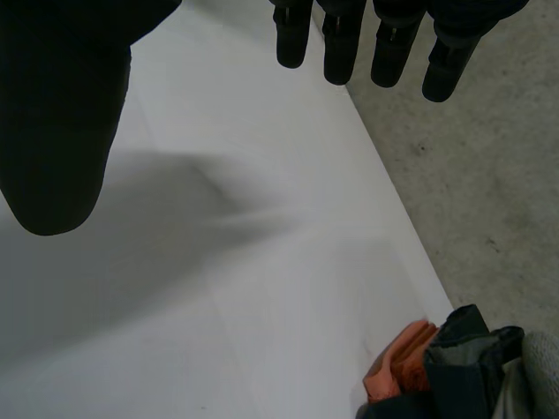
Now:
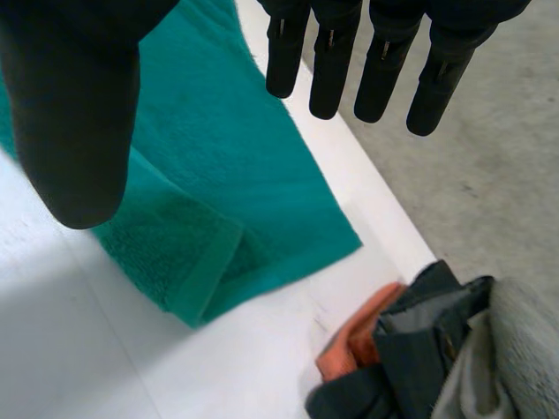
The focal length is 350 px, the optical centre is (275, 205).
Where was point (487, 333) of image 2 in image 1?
[521, 379]
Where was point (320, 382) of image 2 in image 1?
[366, 401]
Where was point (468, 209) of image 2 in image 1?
[489, 261]
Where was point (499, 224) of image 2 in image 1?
[517, 280]
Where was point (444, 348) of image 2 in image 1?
[490, 386]
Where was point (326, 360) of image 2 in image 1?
[373, 382]
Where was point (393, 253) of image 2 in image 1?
[419, 292]
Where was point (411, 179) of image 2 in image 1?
[438, 225]
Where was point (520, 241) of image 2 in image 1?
[536, 300]
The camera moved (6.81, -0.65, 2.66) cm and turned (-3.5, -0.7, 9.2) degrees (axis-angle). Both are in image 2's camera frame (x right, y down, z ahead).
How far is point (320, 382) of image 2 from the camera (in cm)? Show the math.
Match in image 1: (366, 401)
Lens distortion: small
Corrected for the turn = (366, 401) rotated by (3.5, 0.7, -9.2) degrees = (395, 358)
Parallax in x = 395 - 320 = 75 px
Pixels from centre = 395 - 275 = 120 px
Depth = (focal length * move right - pixels from centre * move ahead) / parallax = (350 * 6.81 - 120 * 2.66) / 75 = (2383.5 - 319.2) / 75 = 2064.3 / 75 = 27.5 cm
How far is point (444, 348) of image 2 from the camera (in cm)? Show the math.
Match in image 1: (490, 386)
Lens distortion: small
Corrected for the turn = (490, 386) rotated by (3.5, 0.7, -9.2) degrees = (514, 325)
Parallax in x = 514 - 444 = 70 px
Pixels from centre = 514 - 275 = 239 px
Depth = (focal length * move right - pixels from centre * move ahead) / parallax = (350 * 6.81 - 239 * 2.66) / 70 = (2383.5 - 635.74) / 70 = 1747.76 / 70 = 25.0 cm
